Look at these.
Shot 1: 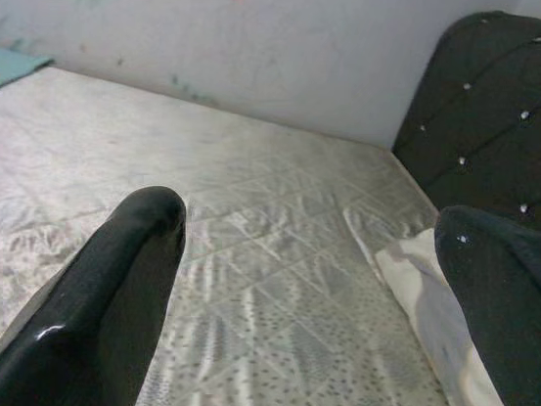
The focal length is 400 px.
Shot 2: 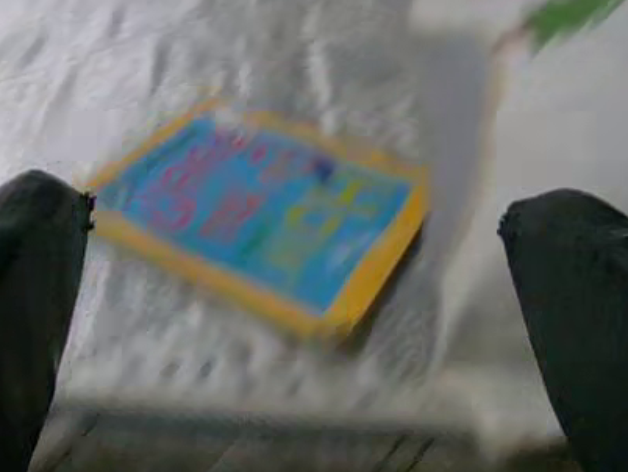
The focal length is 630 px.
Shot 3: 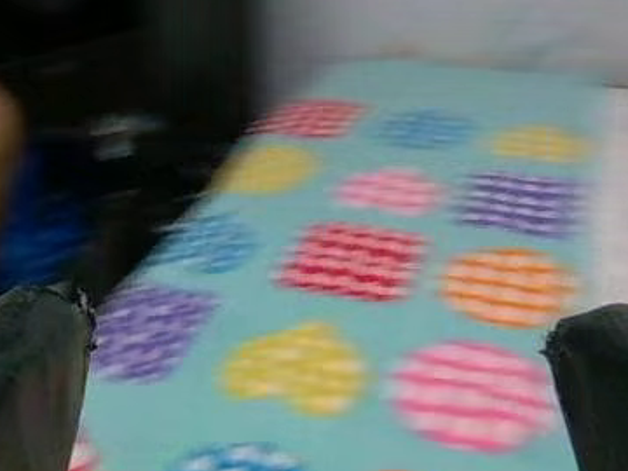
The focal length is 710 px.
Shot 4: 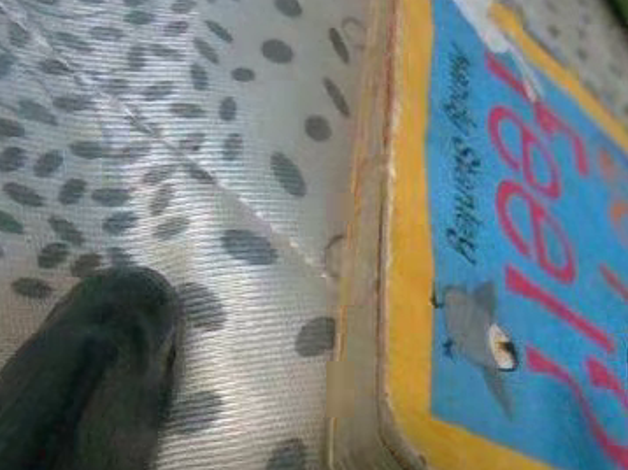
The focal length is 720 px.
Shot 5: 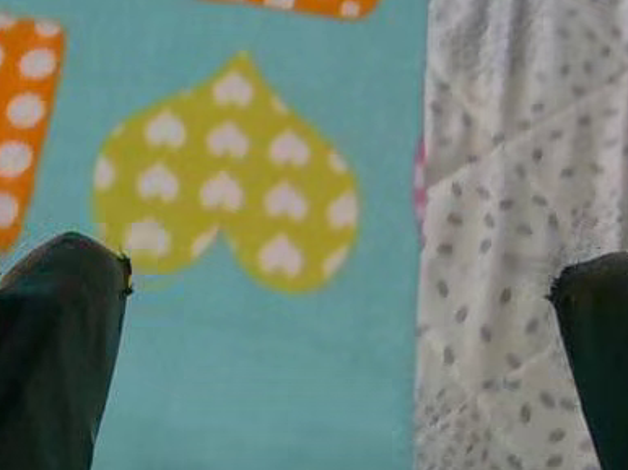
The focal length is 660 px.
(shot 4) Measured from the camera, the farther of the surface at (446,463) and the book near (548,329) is the book near (548,329).
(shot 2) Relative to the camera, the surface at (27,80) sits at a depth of fifty-six centimetres.
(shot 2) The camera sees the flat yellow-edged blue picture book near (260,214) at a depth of forty-one centimetres.
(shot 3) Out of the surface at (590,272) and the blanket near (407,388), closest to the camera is the blanket near (407,388).
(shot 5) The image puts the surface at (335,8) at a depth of thirty-seven centimetres.
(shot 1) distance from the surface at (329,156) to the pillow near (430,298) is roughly seventy-one centimetres
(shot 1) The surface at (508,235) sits eight centimetres from the camera.
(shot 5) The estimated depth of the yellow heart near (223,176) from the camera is thirty-two centimetres.
